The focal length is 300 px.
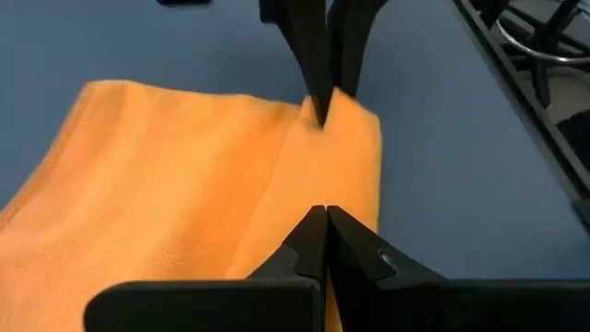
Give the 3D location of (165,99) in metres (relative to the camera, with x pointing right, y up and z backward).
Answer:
(-0.076, 0.040, -0.171)

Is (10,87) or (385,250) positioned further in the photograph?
(10,87)

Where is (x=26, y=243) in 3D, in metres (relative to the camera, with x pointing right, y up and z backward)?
(-0.116, -0.032, -0.126)

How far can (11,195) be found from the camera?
148 millimetres

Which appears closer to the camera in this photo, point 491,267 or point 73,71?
point 491,267

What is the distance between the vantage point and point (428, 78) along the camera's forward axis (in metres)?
0.199

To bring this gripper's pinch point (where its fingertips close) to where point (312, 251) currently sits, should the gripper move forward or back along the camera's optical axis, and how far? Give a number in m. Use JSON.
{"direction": "back", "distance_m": 0.039}

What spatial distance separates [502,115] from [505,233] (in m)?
0.081

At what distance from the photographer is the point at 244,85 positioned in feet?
0.636

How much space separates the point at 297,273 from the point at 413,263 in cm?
2.6

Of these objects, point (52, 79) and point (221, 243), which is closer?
point (221, 243)

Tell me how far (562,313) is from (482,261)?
11.4 cm

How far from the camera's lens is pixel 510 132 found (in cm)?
17.6

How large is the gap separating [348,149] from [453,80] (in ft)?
0.368

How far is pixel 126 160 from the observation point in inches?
5.91

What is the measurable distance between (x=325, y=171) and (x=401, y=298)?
9.0 centimetres

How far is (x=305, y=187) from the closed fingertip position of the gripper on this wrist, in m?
0.024

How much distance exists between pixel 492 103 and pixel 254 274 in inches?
7.65

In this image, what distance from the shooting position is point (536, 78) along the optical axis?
46.36 inches

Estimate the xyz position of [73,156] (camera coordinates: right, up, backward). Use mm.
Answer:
(-114, 7, -150)

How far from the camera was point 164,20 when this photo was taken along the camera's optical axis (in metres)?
0.231

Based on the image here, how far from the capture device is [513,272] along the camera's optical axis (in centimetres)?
13.2

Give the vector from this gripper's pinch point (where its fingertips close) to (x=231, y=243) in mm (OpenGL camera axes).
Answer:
(-38, -13, -19)

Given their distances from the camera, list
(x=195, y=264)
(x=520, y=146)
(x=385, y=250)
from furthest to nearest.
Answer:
(x=520, y=146) → (x=195, y=264) → (x=385, y=250)

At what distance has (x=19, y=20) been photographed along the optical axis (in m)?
0.228

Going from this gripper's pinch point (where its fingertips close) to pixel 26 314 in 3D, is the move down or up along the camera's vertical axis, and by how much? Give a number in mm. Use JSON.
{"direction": "down", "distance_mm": 38}

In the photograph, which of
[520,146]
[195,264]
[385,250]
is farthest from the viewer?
[520,146]
